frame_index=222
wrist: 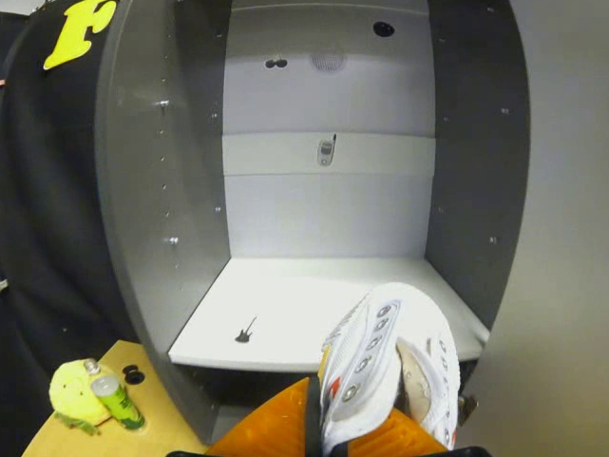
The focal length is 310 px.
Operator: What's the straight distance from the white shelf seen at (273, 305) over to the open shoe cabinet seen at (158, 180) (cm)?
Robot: About 20.9 centimeters
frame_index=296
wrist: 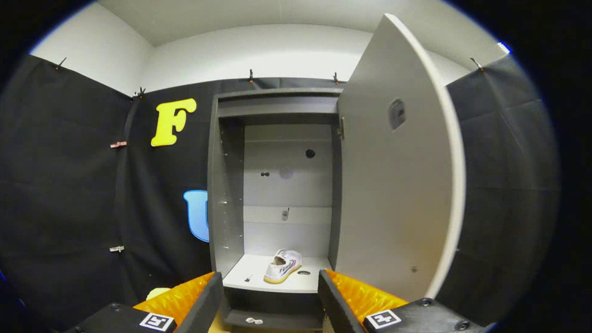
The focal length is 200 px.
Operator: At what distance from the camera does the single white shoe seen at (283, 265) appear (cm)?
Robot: About 55.9 centimeters
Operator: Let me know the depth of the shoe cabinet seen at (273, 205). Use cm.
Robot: About 74.9 centimeters
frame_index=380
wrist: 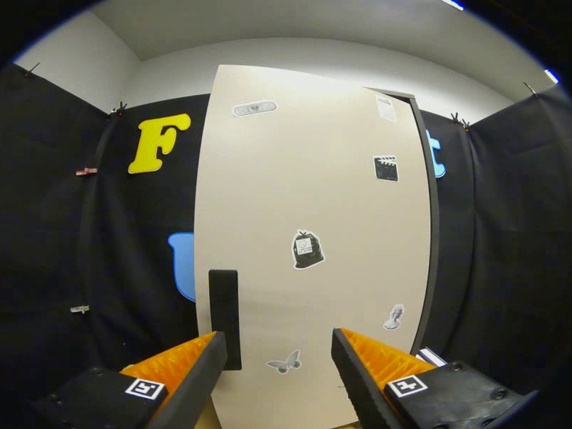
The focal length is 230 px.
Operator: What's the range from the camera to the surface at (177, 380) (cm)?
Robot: About 7.3 centimeters
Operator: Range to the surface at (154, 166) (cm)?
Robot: About 80.5 centimeters
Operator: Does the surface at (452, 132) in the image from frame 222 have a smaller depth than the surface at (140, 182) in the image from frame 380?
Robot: Yes
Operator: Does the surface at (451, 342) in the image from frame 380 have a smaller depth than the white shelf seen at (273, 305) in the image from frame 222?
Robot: No
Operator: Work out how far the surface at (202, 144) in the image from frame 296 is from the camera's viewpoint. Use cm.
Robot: About 89.5 centimeters
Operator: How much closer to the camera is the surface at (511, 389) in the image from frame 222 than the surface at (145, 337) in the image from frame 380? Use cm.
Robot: 48.5 centimeters
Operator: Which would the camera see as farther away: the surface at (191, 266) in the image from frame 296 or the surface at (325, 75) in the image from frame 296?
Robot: The surface at (325, 75) in the image from frame 296
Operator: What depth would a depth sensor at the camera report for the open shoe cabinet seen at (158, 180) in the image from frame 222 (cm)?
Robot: About 27.7 centimeters
